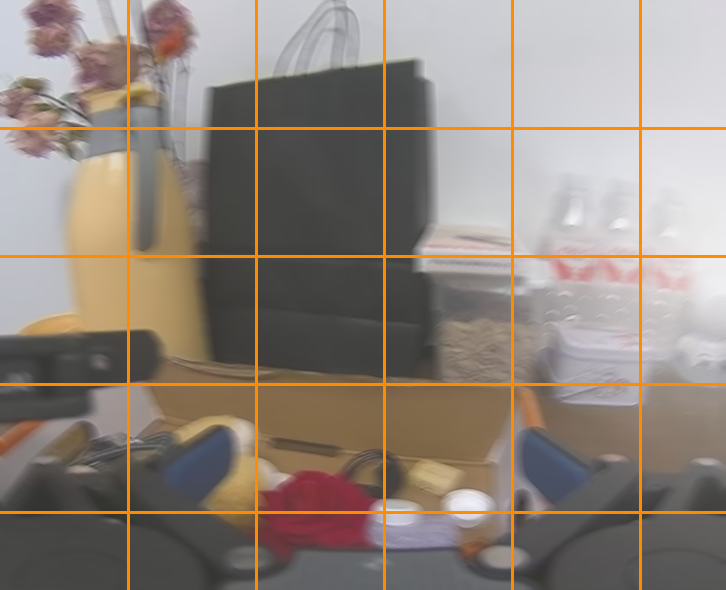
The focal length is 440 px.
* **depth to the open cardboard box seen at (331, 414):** 32.1 cm.
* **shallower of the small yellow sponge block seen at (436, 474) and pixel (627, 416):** The small yellow sponge block seen at (436, 474).
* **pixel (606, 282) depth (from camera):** 43.4 cm.
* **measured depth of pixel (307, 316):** 47.0 cm.
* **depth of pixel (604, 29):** 40.1 cm.
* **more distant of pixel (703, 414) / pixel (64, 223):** Pixel (64, 223).
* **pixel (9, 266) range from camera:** 78.6 cm.
